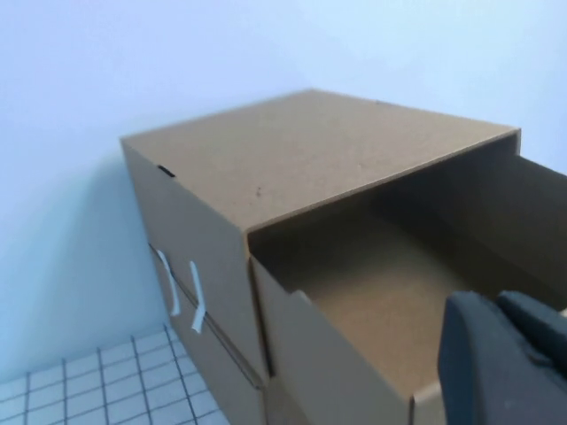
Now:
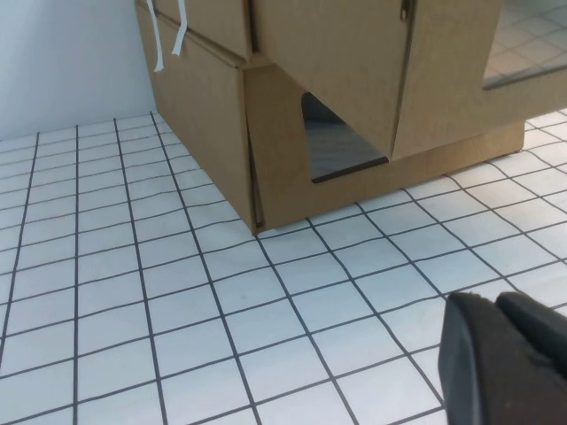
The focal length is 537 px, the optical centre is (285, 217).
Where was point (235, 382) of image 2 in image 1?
out of view
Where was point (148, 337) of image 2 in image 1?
out of view
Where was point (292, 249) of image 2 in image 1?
out of view
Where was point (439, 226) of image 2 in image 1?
out of view
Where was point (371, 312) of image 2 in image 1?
out of view
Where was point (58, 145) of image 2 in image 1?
[85, 379]
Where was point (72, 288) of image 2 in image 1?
out of view
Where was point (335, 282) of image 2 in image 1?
out of view
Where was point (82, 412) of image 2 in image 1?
out of view
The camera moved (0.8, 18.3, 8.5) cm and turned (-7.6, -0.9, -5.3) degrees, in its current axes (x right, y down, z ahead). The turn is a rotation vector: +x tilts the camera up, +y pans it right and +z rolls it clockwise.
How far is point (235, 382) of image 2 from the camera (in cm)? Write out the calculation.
Match in image 1: out of view, so can't triangulate
Depth ≈ 31.8 cm
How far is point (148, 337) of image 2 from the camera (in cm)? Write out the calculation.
Match in image 1: out of view, so can't triangulate
Depth ≈ 35.8 cm
